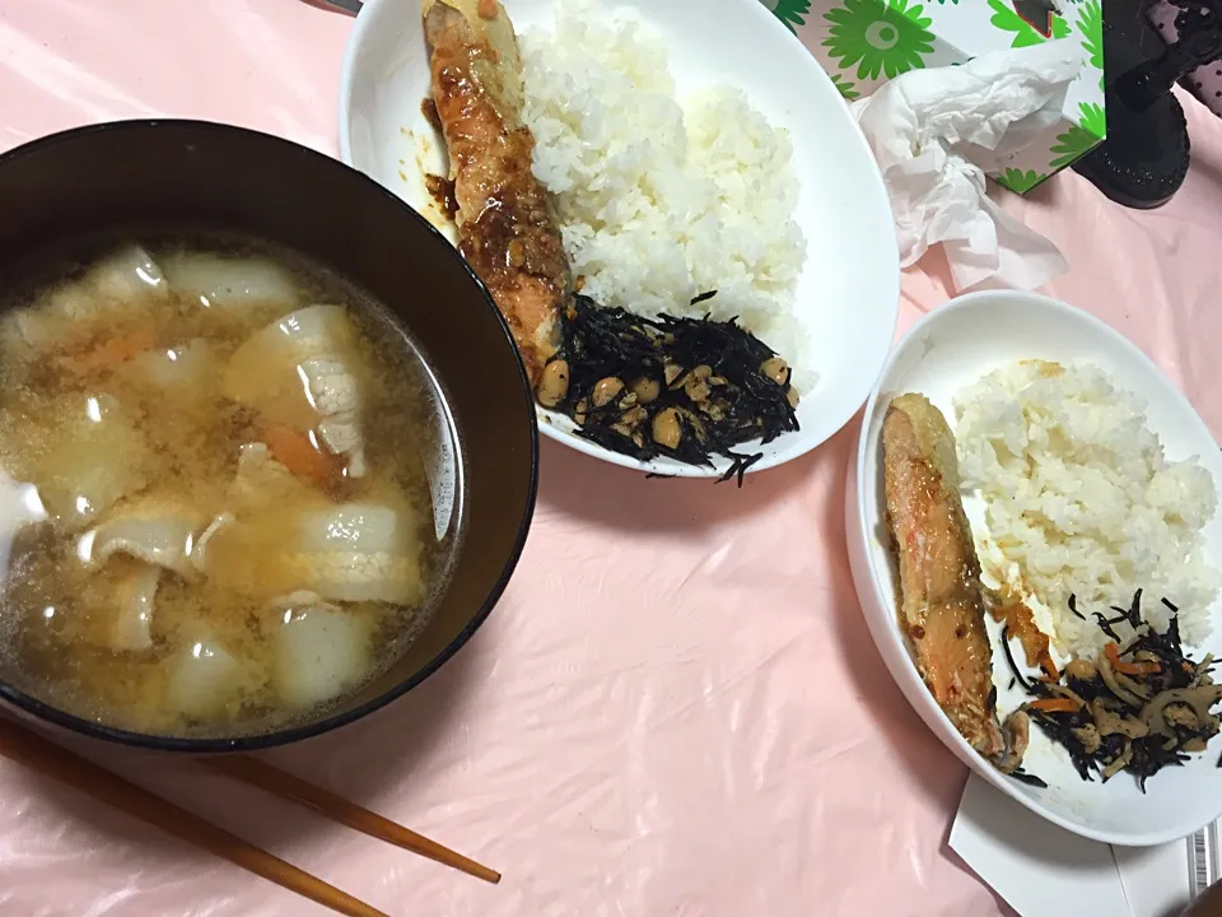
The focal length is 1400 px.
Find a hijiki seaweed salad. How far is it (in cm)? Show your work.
Location: (671, 385)
Edge pixels: (546, 375), (793, 410)
Span in the image = √((793 - 546)² + (410 - 375)²) = 249 px
Physical span ≈ 9.4 cm
Depth = focal length · physical span / span in the image = 1400 · 9.4 / 249 = 52.9 cm
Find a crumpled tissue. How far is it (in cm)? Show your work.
Location: (960, 152)
Edge pixels: (957, 287), (978, 57)
Span in the image = √((978 - 957)² + (287 - 57)²) = 231 px
Physical span ≈ 9.9 cm
Depth = focal length · physical span / span in the image = 1400 · 9.9 / 231 = 60.0 cm
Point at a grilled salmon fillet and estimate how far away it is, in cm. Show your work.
Location: (941, 576)
Edge pixels: (900, 398), (999, 767)
Span in the image = √((999 - 900)² + (767 - 398)²) = 382 px
Physical span ≈ 14.2 cm
Depth = focal length · physical span / span in the image = 1400 · 14.2 / 382 = 52.0 cm
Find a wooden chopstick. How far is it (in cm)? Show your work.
Location: (344, 811)
Edge pixels: (211, 758), (499, 880)
Span in the image = √((499 - 211)² + (880 - 758)²) = 313 px
Physical span ≈ 9.9 cm
Depth = focal length · physical span / span in the image = 1400 · 9.9 / 313 = 44.3 cm
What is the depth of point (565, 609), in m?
0.501
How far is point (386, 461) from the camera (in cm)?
44.2
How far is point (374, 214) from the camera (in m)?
0.423
